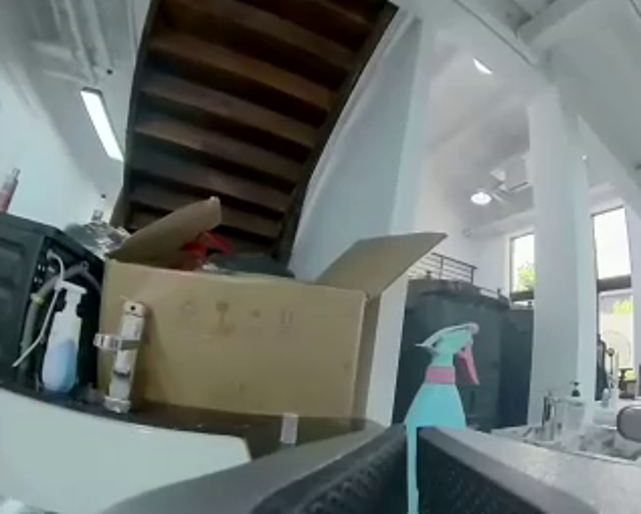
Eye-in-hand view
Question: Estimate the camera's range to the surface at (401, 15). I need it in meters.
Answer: Depth: 1.497 m.

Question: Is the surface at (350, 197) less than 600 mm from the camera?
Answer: No

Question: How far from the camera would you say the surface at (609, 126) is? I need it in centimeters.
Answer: Approximately 162.5 cm.

